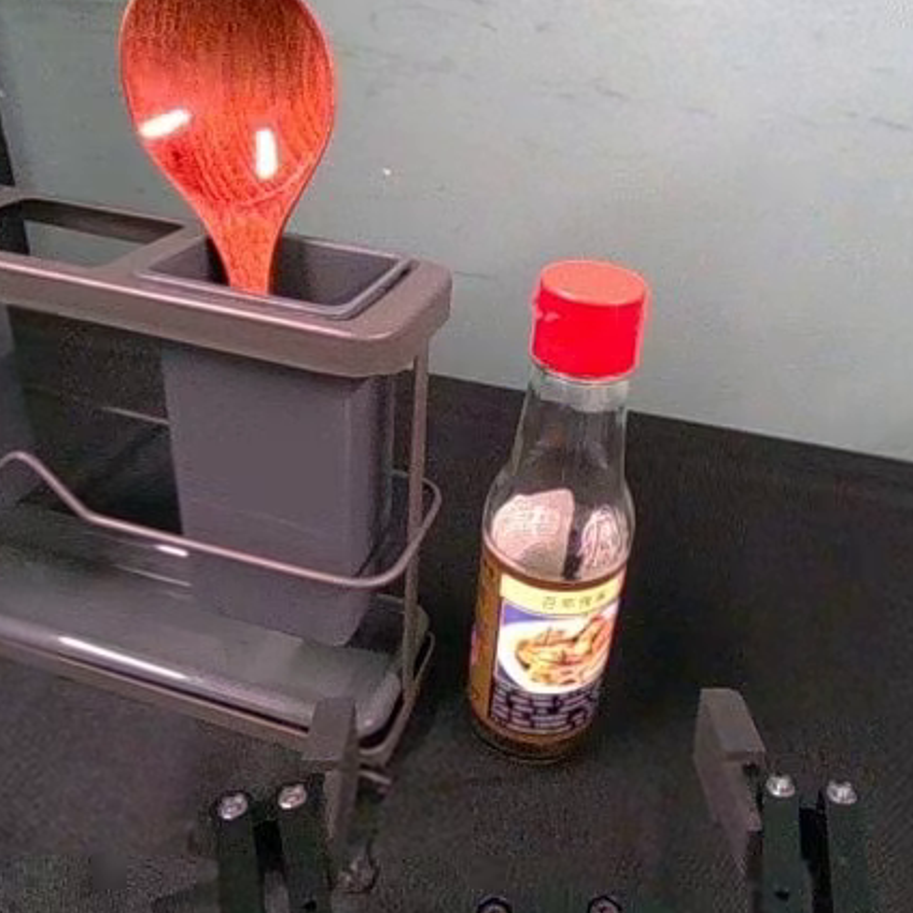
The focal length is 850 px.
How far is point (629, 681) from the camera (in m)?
0.329
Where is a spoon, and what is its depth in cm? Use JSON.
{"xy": [231, 104], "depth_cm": 24.5}
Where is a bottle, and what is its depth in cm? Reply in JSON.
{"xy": [552, 560], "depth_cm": 24.3}
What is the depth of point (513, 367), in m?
0.862
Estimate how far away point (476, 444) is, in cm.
46.6
